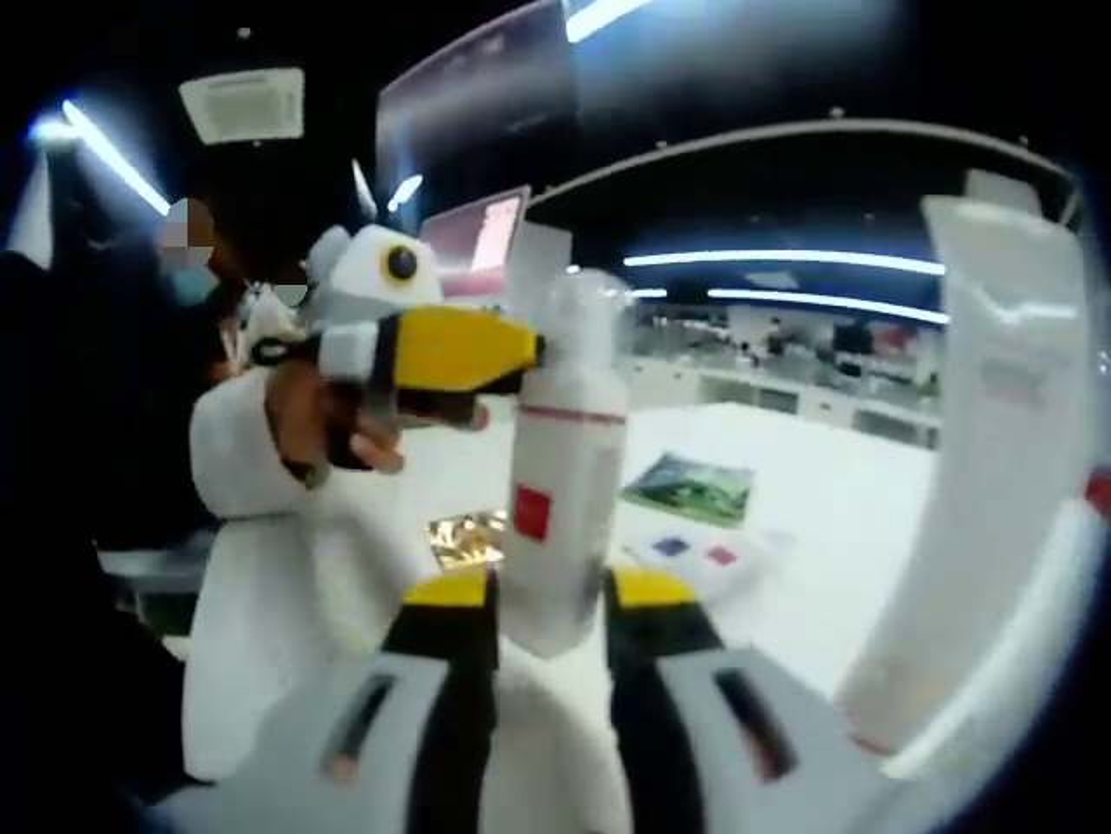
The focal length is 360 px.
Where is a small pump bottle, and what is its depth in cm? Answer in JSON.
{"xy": [568, 442], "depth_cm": 9.9}
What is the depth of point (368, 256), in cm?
17.6
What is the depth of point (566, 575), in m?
0.10
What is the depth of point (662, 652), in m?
0.06
